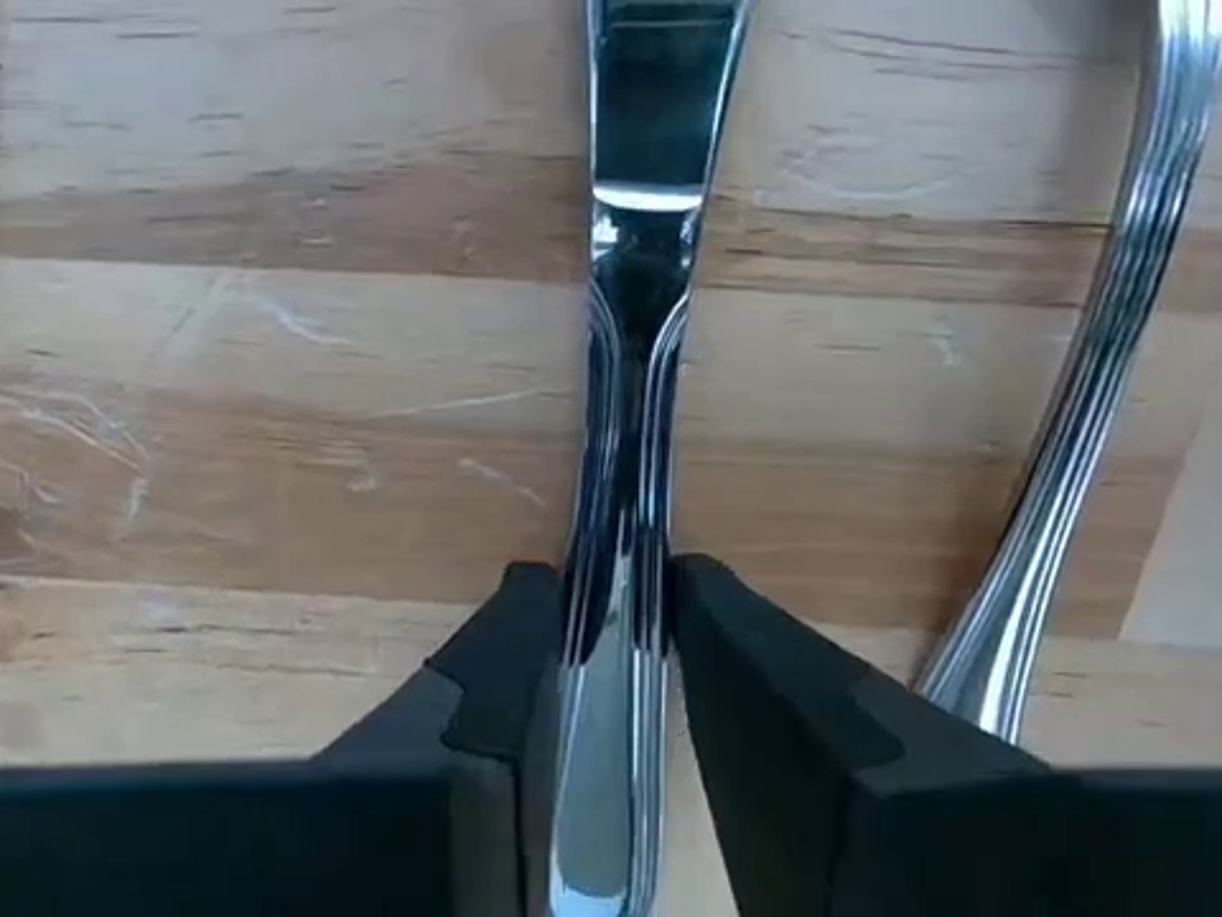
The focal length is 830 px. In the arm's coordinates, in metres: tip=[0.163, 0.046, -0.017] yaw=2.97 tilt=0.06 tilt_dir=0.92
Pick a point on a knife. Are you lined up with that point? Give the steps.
Knife: at (642, 306)
Going straight down, the gripper lands at: (638, 601)
Offset right in the picture: about -0.001 m
Offset up in the picture: about 0.038 m
Picture right, in the arm's axes = (cos(yaw), sin(yaw)) = (cos(2.97), sin(2.97)) = (-0.985, 0.171)
Picture up, in the arm's axes = (-sin(yaw), cos(yaw)) = (-0.171, -0.985)
Move = offset right * picture right + offset up * picture up = -0.001 * (-0.985, 0.171) + 0.038 * (-0.171, -0.985) = (-0.006, -0.038) m
Goal = tip + move = (0.163, 0.046) + (-0.006, -0.038) = (0.157, 0.008) m
Distance to move = sqrt((-0.006)^2 + (-0.038)^2) = 0.038 m
Lined up (within 0.02 m)? 0.038 >= 0.02, so no
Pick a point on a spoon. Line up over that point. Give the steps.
Spoon: at (1098, 383)
Going straight down, the gripper lands at: (638, 601)
Offset right in the picture: about 0.055 m
Offset up in the picture: about 0.030 m
Picture right, in the arm's axes = (cos(yaw), sin(yaw)) = (cos(2.97), sin(2.97)) = (-0.985, 0.171)
Picture up, in the arm's axes = (-sin(yaw), cos(yaw)) = (-0.171, -0.985)
Move = offset right * picture right + offset up * picture up = 0.055 * (-0.985, 0.171) + 0.030 * (-0.171, -0.985) = (-0.059, -0.020) m
Goal = tip + move = (0.163, 0.046) + (-0.059, -0.020) = (0.104, 0.026) m
Distance to move = sqrt((-0.059)^2 + (-0.020)^2) = 0.062 m
Lined up to begin with (within 0.02 m)? 0.062 >= 0.02, so no
